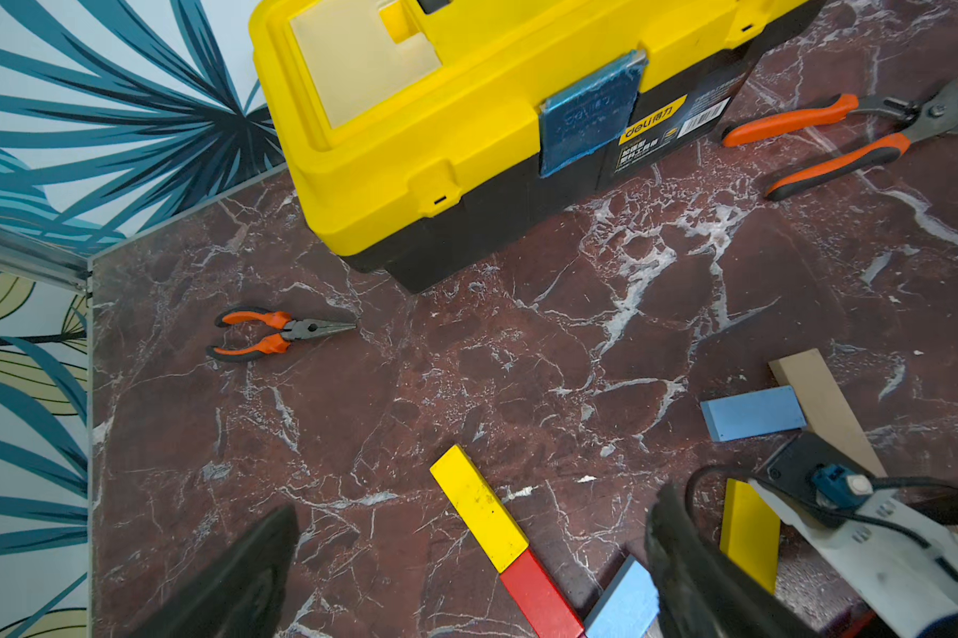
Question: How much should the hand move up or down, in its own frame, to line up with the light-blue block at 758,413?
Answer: 9.2 centimetres down

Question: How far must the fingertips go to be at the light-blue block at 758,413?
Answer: 27.6 centimetres

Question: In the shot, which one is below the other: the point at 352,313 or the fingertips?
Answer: the fingertips

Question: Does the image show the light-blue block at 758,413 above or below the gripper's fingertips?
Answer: above

